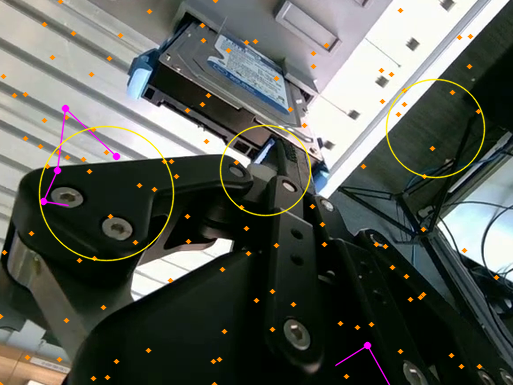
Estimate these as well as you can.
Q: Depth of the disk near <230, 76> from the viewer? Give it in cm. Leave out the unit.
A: 20.4
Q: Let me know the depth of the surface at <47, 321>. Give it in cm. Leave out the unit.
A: 7.5
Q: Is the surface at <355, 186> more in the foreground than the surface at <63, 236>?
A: No
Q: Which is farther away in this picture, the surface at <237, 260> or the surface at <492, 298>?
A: surface at <492, 298>
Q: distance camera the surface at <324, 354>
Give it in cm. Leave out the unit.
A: 6.7
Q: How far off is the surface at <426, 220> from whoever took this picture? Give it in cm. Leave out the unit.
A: 138.3
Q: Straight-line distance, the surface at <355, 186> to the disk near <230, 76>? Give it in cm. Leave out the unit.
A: 123.5
